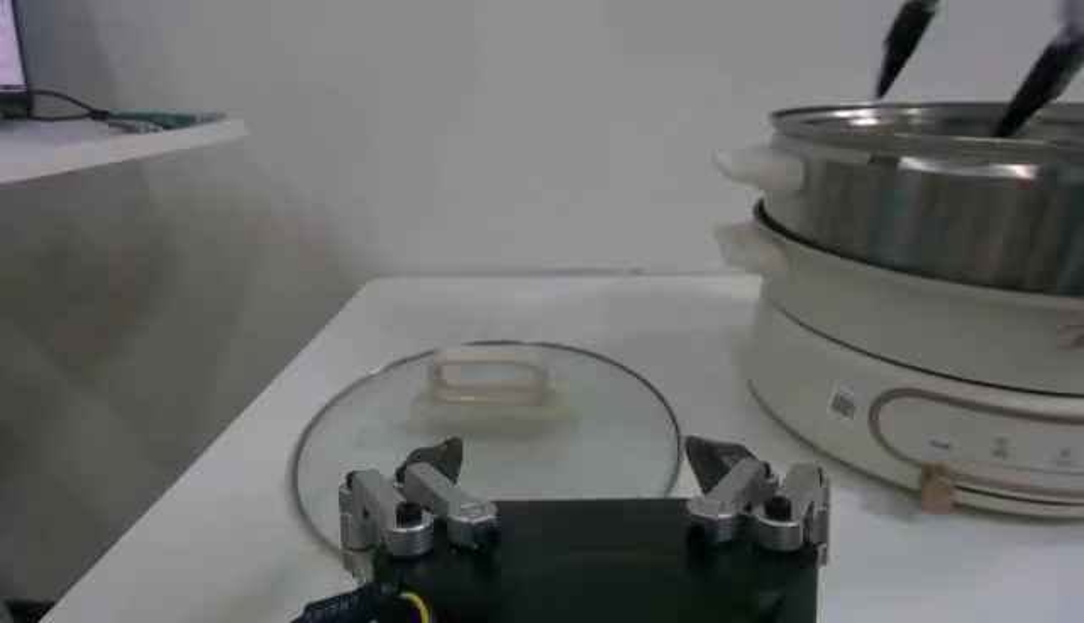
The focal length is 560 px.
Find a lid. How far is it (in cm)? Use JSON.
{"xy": [563, 420], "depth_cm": 43.5}
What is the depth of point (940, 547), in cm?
31.8
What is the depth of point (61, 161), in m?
0.376
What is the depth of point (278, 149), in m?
0.699
